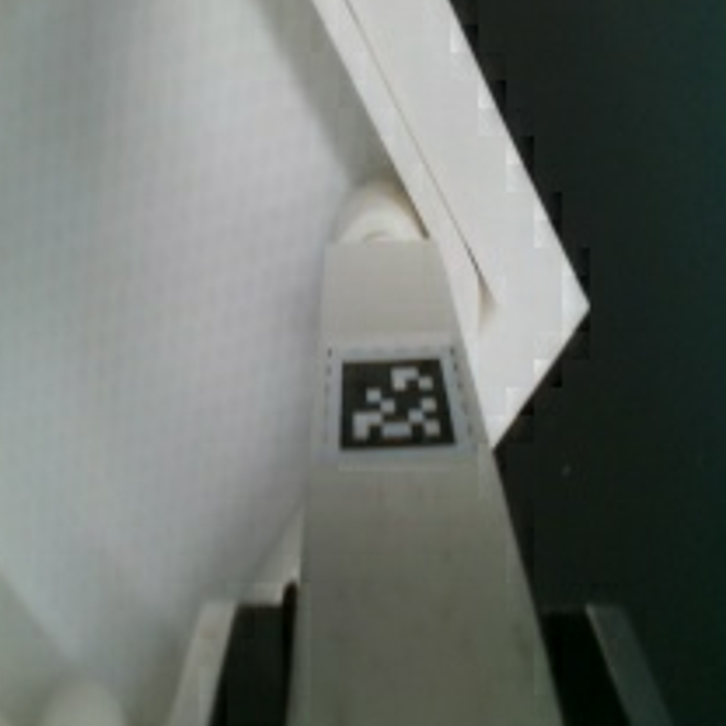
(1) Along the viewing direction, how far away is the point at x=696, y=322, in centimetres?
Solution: 20.0 cm.
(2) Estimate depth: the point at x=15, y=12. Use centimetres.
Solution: Its depth is about 17.5 cm.
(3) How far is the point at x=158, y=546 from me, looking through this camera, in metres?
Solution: It's 0.213 m away.
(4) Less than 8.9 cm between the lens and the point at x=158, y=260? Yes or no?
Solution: No.
